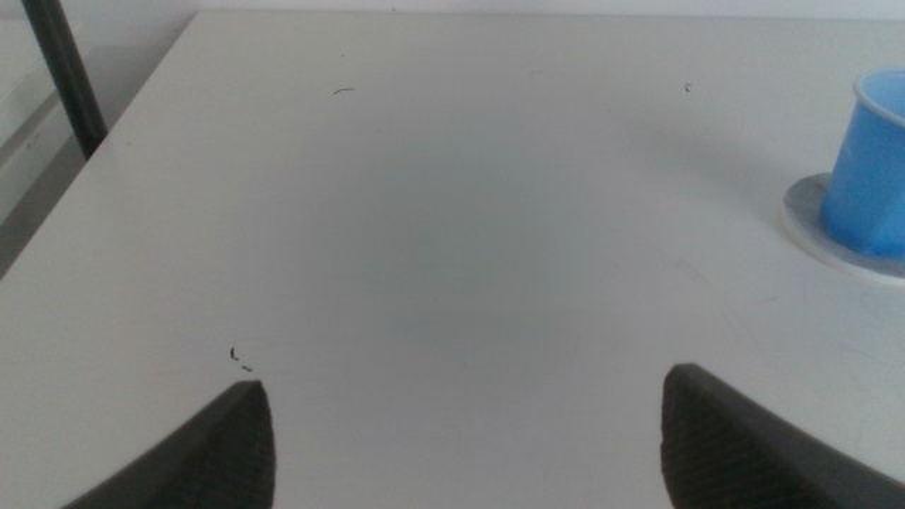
1. Where in the image can you see a dark post? It may not be in the frame, in which case answer "none".
[60, 71]
